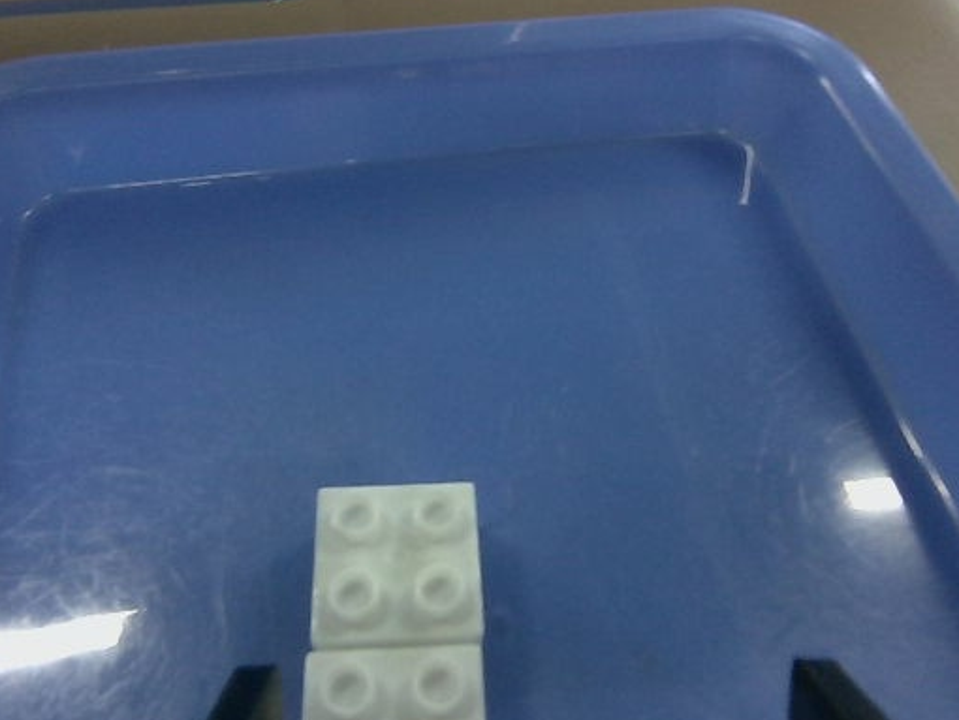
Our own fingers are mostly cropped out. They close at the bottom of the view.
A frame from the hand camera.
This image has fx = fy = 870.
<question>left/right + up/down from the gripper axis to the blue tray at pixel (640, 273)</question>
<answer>Go 3.6 centimeters right and 7.8 centimeters up.</answer>
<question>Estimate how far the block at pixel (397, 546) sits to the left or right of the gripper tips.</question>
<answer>Just about 2.6 centimeters left.</answer>
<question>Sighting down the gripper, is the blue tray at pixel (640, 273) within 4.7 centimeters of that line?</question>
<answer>No.</answer>
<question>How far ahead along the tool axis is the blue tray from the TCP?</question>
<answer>Looks like 9.0 centimeters.</answer>
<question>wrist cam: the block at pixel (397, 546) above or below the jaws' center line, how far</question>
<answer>Approximately 2.3 centimeters up.</answer>
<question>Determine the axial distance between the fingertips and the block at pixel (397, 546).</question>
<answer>I'd say 1.7 centimeters.</answer>
